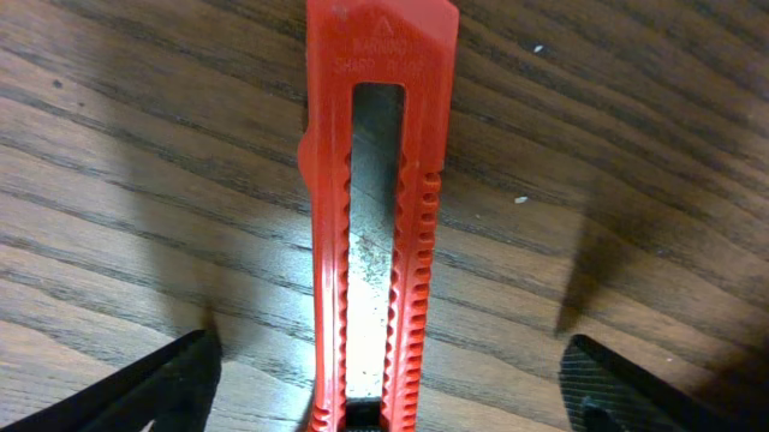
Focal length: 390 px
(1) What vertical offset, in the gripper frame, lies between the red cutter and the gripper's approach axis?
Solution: Go 70 mm up.
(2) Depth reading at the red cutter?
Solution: The red cutter sits about 63 mm away.
